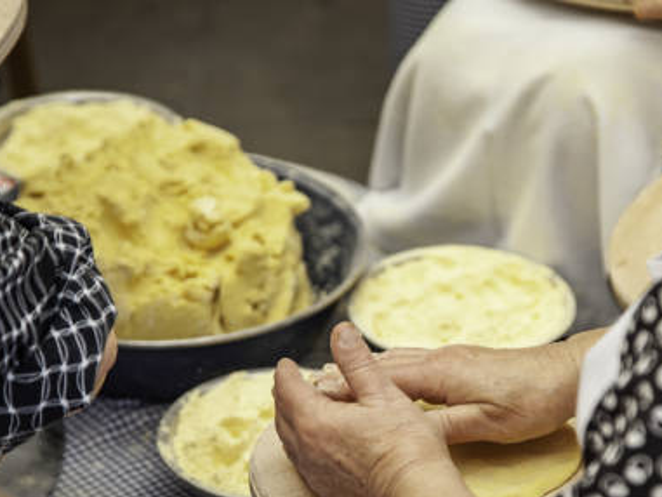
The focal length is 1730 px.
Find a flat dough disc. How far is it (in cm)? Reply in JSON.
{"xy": [516, 468], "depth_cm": 123.9}
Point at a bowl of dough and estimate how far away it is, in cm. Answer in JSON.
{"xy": [185, 233], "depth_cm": 160.5}
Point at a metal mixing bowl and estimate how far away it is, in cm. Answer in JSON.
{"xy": [247, 344], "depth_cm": 150.8}
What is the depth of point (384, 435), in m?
1.179
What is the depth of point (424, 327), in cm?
155.6
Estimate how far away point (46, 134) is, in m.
1.870
